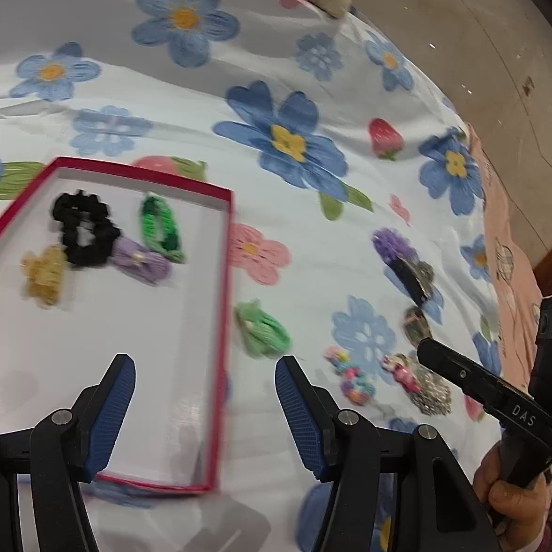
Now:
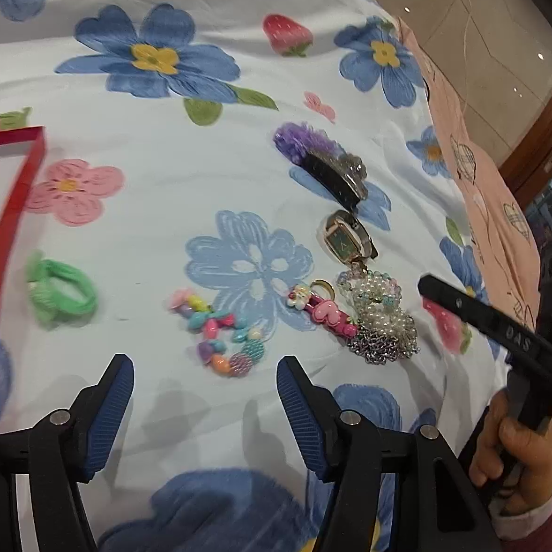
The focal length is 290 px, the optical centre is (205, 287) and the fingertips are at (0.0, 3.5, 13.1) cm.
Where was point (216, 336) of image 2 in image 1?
[351, 378]
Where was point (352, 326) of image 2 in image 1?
[417, 387]
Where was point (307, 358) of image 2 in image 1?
[390, 402]
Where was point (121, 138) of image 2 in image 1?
[282, 219]
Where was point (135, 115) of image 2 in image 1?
[287, 199]
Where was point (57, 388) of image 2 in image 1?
[264, 399]
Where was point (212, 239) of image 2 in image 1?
[345, 315]
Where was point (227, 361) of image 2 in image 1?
[357, 394]
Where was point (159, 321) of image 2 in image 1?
[320, 364]
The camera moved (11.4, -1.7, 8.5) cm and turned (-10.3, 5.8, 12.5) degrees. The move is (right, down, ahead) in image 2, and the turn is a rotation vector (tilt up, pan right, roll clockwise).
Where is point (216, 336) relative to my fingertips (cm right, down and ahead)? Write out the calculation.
In image 1: (351, 378)
Lens distortion: too large to triangulate
Depth by eye ≈ 17.1 cm
Right of the camera = (x − centre x) × depth / focal length = (216 − 205) × 17.1 / 290 = 0.6 cm
Down from the camera = (y − centre y) × depth / focal length = (336 − 287) × 17.1 / 290 = 2.9 cm
From the fingertips = (right, down, depth) − fingertips = (0.6, 2.9, 17.1) − (0.0, 3.5, 13.1) = (0.6, -0.6, 4.0) cm
Between the fingers? no
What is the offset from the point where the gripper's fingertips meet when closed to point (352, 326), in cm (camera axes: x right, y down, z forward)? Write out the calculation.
In image 1: (417, 387)
Lens distortion: too large to triangulate
Depth by eye ≈ 19.2 cm
Right of the camera ≈ 10.8 cm
Down from the camera ≈ 2.9 cm
From the fingertips = (right, down, depth) − fingertips = (10.8, 2.9, 19.2) − (0.0, 3.5, 13.1) = (10.8, -0.6, 6.1) cm
Between the fingers? no
